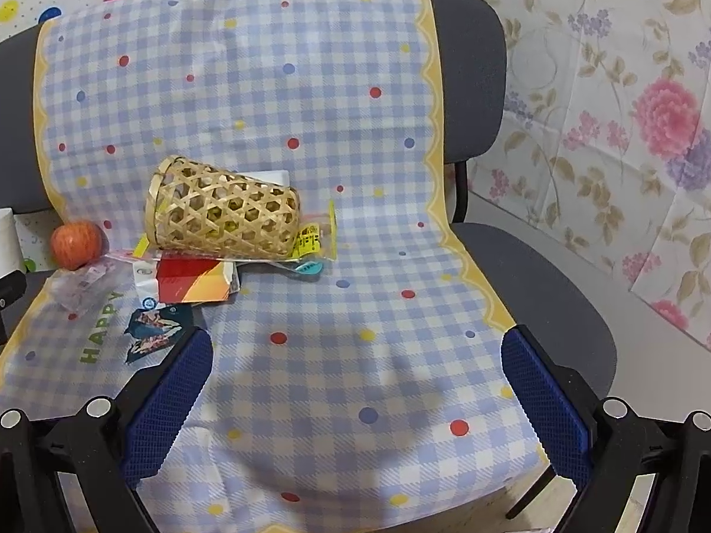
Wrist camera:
The width of the toppled woven basket is 81 mm.
The distance between the lens and the toppled woven basket is 297 mm.
